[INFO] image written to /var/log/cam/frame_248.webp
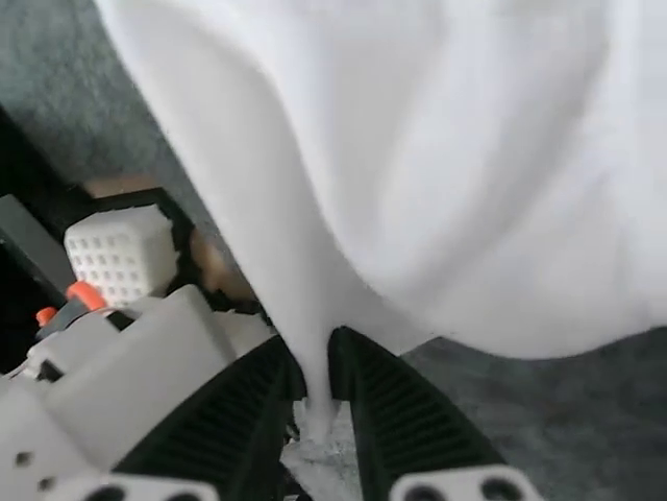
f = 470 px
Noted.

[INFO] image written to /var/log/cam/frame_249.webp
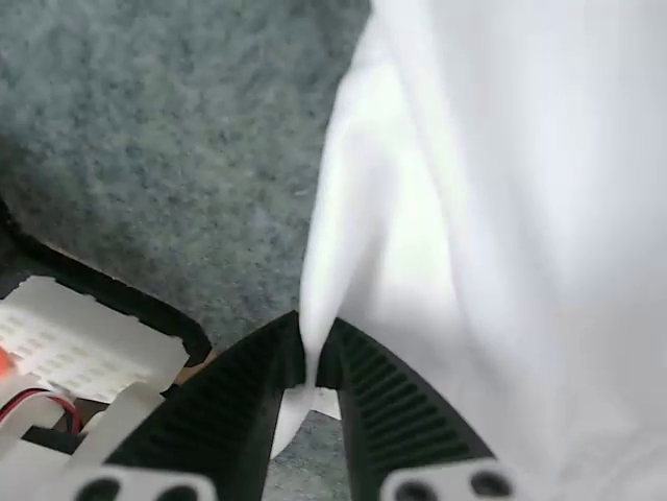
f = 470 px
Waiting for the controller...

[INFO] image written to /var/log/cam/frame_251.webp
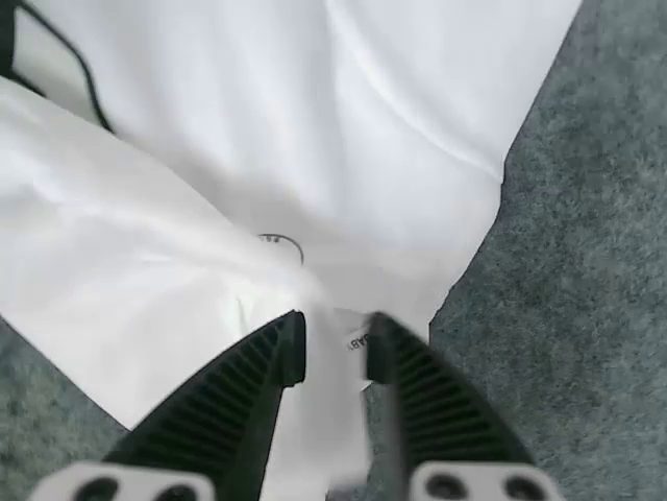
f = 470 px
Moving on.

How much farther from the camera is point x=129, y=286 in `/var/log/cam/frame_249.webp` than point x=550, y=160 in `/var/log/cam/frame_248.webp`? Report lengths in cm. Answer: 6 cm
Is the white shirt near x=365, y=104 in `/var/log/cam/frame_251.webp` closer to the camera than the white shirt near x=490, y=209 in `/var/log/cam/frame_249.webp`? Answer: no
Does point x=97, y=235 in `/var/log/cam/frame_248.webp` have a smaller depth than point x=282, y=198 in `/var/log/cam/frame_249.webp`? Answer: no
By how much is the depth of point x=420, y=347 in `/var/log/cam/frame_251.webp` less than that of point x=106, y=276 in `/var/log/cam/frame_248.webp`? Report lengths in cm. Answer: 8 cm
